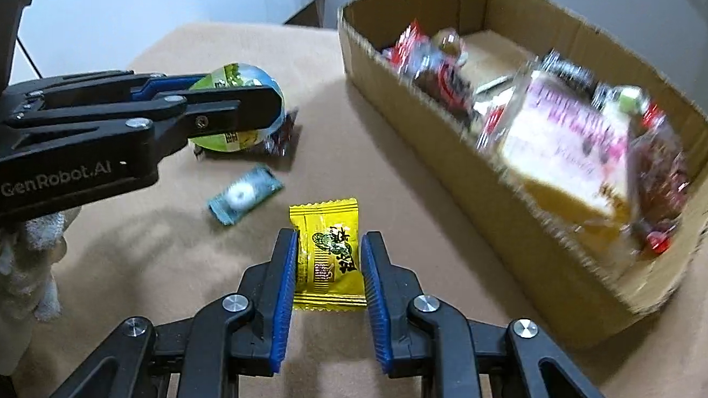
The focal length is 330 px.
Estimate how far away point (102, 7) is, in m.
0.32
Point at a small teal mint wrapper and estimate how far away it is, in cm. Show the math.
Pixel: (244, 194)
Edge pixels: (214, 218), (273, 174)
Size in the image = sqrt((273 - 214)**2 + (218 - 174)**2) = 74 px
True size ~ 4.7 cm
Depth = focal length * true size / size in the image = 330 * 4.7 / 74 = 21.0 cm
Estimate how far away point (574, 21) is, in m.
0.19
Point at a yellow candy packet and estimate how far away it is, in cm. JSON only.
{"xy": [328, 260], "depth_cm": 12.3}
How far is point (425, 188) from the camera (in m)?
0.19
